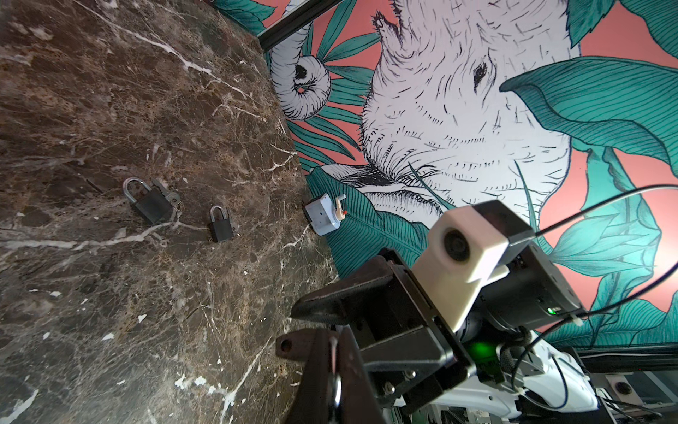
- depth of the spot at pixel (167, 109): 33.3 centimeters
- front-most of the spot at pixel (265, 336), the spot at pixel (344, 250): The spot at pixel (265, 336)
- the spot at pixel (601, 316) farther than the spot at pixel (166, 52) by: 21.6 centimeters
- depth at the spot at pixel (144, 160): 28.6 centimeters
